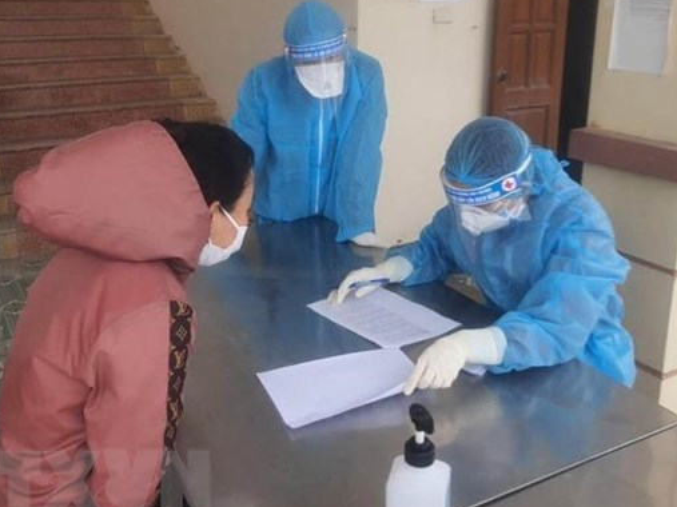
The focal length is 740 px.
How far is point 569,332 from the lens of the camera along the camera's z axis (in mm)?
1205

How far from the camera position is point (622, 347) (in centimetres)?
139

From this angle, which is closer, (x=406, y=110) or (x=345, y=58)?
(x=345, y=58)

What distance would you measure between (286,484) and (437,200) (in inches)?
110

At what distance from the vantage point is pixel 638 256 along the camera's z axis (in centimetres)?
175

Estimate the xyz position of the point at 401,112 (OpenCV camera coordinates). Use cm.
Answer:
(28, -64, 334)

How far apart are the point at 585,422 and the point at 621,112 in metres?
0.96

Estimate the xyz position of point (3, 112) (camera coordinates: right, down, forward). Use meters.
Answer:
(-1.82, -0.76, 3.98)

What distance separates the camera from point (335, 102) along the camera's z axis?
2.03 meters

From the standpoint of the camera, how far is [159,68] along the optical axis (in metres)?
4.62

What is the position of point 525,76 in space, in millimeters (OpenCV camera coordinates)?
(906, -858, 3608)

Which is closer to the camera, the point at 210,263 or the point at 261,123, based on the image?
the point at 210,263

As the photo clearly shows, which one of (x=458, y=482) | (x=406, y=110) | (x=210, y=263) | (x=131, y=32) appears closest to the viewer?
(x=458, y=482)

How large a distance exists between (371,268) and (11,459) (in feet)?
2.62

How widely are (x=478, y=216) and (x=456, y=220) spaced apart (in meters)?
0.13

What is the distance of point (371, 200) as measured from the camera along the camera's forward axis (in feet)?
6.44

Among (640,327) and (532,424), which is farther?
(640,327)

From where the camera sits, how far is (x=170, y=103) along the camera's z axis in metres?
4.35

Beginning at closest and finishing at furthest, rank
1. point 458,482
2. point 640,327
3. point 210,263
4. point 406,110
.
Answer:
point 458,482 < point 210,263 < point 640,327 < point 406,110

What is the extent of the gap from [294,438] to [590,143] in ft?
3.73

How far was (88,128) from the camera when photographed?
4.17m

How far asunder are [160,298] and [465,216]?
62 centimetres

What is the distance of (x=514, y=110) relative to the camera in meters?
3.61
